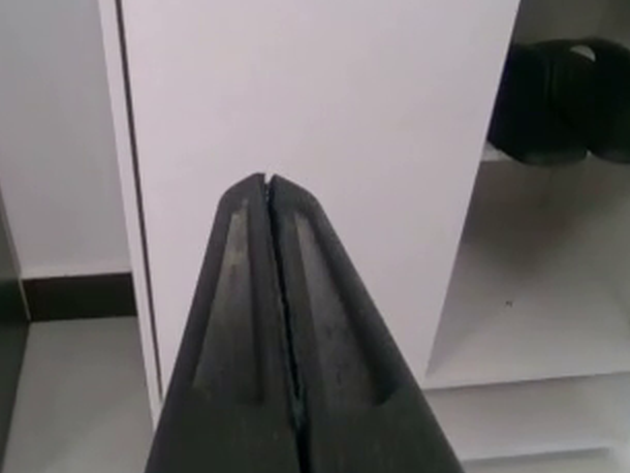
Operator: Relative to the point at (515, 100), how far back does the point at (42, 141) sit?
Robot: 0.087m
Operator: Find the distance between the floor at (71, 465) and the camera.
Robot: 0.641m
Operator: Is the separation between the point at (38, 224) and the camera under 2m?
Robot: Yes
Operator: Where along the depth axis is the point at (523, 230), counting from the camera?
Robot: 0.751m
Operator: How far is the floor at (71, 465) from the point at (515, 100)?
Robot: 0.525m
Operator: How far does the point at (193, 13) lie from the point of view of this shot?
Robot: 0.358m
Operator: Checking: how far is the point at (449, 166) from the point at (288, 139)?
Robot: 0.109m
